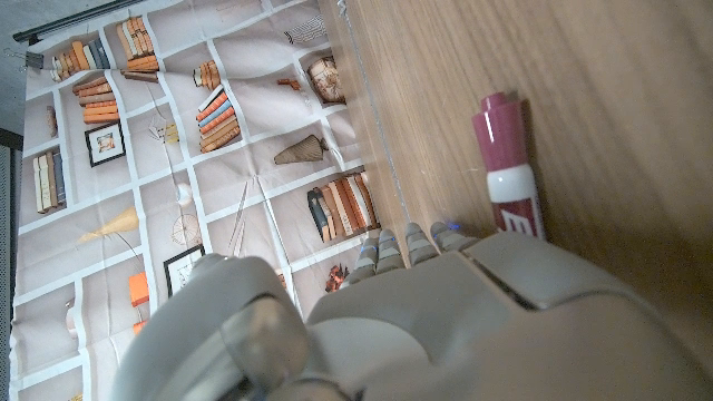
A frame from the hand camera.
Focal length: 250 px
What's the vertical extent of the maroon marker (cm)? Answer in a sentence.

The maroon marker rises 1.6 centimetres from the table.

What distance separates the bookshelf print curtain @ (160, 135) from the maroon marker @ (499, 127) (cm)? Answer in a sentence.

The segment joining the bookshelf print curtain @ (160, 135) and the maroon marker @ (499, 127) has a length of 80.8 centimetres.

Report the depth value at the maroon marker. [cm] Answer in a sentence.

Relative to the camera, the maroon marker sits at a depth of 10.0 centimetres.

